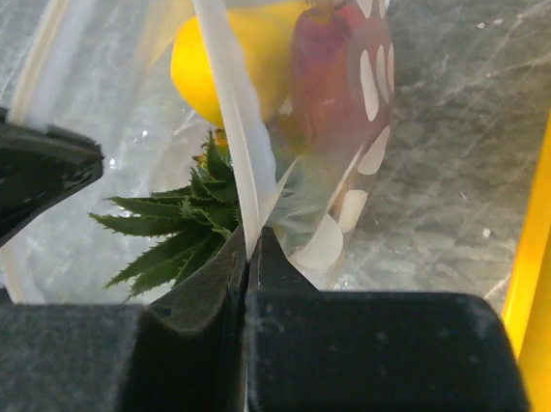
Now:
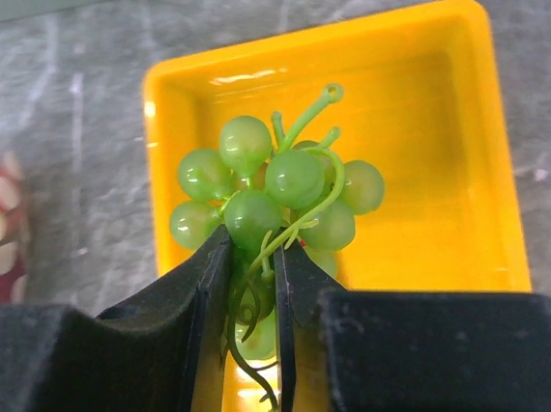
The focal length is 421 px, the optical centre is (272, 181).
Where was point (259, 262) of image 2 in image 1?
moved
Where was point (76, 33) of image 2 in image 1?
out of view
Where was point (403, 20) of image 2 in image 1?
out of view
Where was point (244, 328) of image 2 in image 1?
moved
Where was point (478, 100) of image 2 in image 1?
out of view
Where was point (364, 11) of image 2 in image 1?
out of view
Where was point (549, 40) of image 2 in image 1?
out of view
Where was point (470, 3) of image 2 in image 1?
out of view
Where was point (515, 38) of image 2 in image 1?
out of view
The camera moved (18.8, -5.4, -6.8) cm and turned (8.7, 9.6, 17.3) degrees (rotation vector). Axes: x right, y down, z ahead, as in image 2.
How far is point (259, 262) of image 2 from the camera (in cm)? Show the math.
Match in image 1: it moved, so can't triangulate
Estimated depth ≈ 12.2 cm
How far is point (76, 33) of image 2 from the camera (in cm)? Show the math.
Match in image 1: out of view, so can't triangulate
Estimated depth ≈ 41.9 cm
